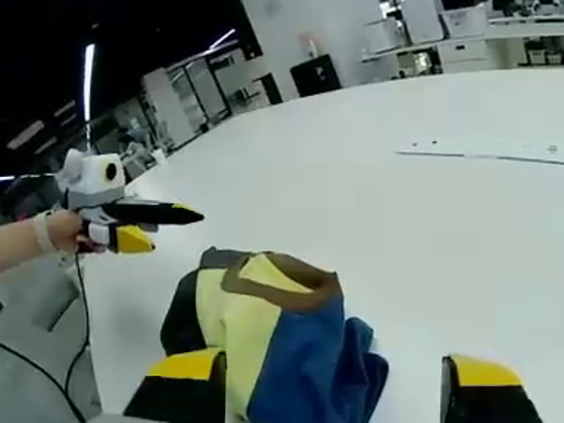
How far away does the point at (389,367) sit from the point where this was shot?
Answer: 19.2 centimetres
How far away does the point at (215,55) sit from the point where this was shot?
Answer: 534.4 centimetres
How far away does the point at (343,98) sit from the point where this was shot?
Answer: 103.3 centimetres
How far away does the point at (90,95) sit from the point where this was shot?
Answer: 468.8 centimetres
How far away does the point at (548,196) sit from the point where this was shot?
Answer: 24.3 centimetres
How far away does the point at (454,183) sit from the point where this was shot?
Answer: 34.4 centimetres
